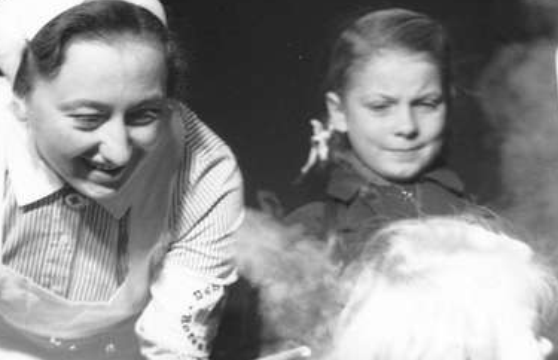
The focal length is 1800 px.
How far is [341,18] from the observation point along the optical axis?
2981 mm

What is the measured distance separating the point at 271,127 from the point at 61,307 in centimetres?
46

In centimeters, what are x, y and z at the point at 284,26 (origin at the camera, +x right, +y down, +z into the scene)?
(1, -25, 298)

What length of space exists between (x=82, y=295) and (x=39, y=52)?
394 mm

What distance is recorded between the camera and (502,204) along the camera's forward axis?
2.96 meters

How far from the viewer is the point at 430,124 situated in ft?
9.55

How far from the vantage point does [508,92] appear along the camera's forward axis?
2.95 m

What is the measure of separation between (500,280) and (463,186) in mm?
178

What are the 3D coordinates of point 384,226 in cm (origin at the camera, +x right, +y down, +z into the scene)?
(17, 8, 292)

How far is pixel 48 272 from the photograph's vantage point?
9.28ft

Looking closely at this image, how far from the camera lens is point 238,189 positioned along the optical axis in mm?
2914

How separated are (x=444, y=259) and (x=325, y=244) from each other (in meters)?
0.20

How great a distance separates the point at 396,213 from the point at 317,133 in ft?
0.62

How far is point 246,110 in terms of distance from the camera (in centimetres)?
298

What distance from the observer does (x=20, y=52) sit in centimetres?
276

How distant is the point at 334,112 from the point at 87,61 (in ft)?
1.48

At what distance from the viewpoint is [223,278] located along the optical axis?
2877 mm

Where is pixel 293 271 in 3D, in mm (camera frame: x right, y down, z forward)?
(24, 149, 2940)
